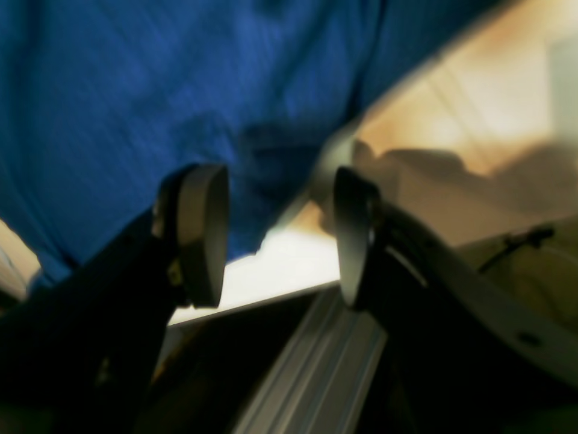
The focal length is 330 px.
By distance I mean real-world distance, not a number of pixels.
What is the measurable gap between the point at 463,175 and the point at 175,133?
14.0 cm

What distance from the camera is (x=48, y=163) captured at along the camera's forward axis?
267 millimetres

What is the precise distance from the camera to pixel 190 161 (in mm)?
179

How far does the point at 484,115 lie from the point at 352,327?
24.2cm

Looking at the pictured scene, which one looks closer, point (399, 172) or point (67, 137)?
point (399, 172)

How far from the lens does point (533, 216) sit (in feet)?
0.39

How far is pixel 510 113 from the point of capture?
105 mm

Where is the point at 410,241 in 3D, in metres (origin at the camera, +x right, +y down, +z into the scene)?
(0.028, 0.006, 0.078)

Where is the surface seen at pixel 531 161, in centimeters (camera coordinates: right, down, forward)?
(7.9, -1.8, 11.0)

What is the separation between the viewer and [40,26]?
0.19m

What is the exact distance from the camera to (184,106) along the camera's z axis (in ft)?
0.54

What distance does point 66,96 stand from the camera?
0.21 meters

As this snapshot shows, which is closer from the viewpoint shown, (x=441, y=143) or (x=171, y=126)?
(x=441, y=143)

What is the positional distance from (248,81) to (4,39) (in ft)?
0.67

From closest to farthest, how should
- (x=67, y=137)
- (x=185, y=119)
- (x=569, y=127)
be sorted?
(x=569, y=127) → (x=185, y=119) → (x=67, y=137)

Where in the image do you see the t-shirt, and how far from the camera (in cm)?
[73,110], 21.5 cm

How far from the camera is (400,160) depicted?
0.13 meters

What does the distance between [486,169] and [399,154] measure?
0.098ft
